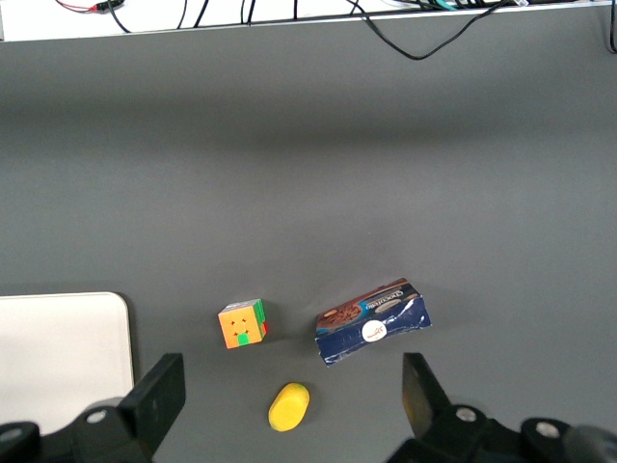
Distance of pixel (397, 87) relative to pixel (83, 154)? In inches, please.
20.3 inches

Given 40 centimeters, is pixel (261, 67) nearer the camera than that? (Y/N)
N

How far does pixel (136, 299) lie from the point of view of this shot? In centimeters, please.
63.5 centimeters

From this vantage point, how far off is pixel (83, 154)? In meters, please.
0.623 meters

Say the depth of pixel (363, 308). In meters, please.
0.556 meters

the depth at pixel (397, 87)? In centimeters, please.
60.3 centimeters

